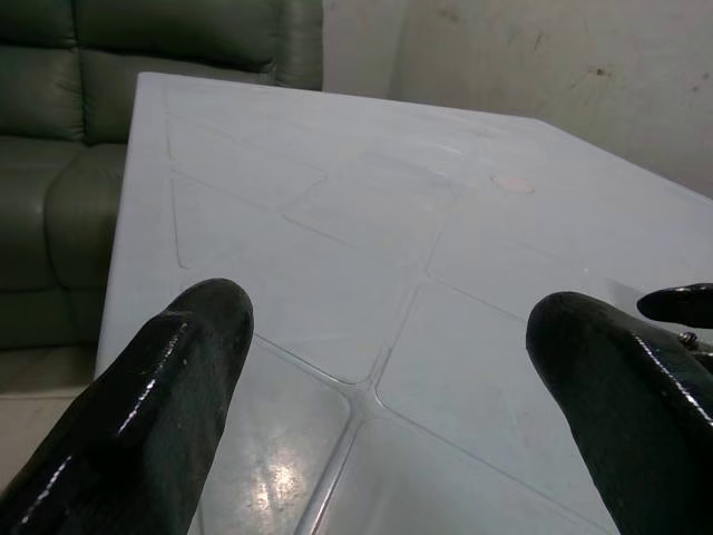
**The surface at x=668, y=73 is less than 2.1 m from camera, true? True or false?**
true

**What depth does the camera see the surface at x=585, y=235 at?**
0.410 m

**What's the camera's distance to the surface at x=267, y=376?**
0.186 m

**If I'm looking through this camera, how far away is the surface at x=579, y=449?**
0.085 m

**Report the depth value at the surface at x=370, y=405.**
0.183 m

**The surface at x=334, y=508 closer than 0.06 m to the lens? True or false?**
false

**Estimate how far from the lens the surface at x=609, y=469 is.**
0.075 m

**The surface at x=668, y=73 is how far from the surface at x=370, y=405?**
0.994 m

